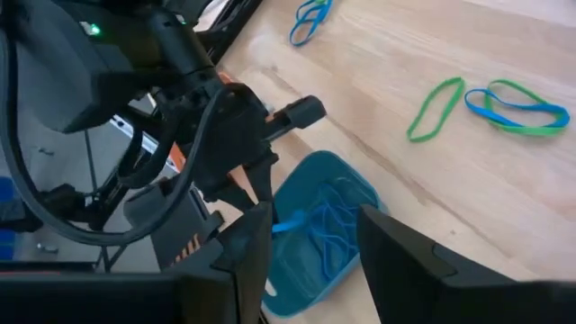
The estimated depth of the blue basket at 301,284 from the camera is 32.5 cm.
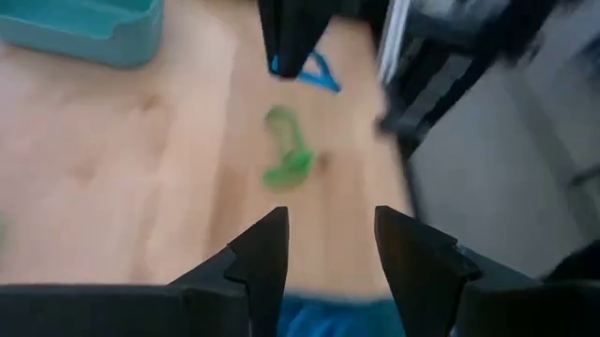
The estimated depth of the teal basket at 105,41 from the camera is 26.4 cm.
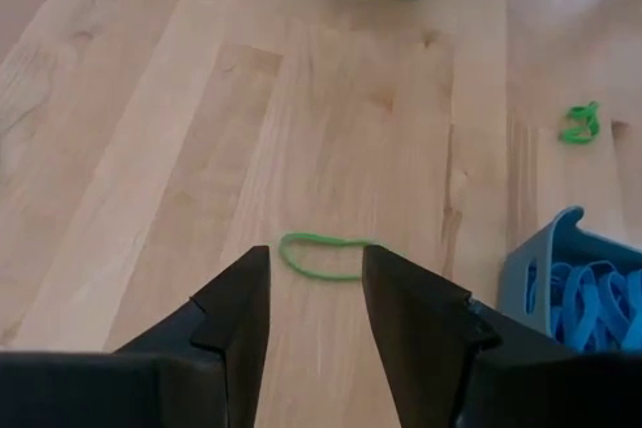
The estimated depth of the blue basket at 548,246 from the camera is 22.8 cm.
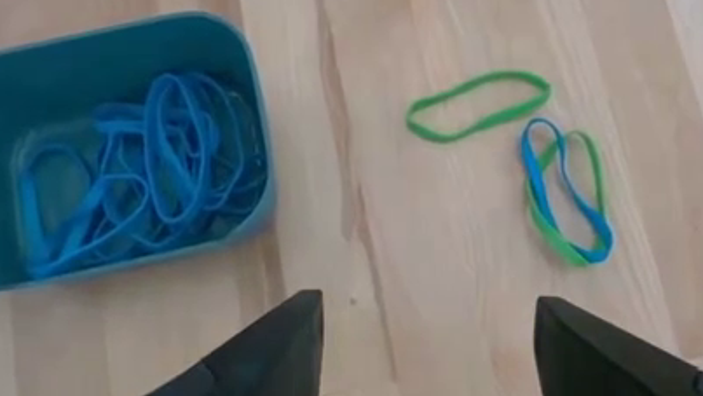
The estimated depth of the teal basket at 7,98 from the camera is 27.0 cm.
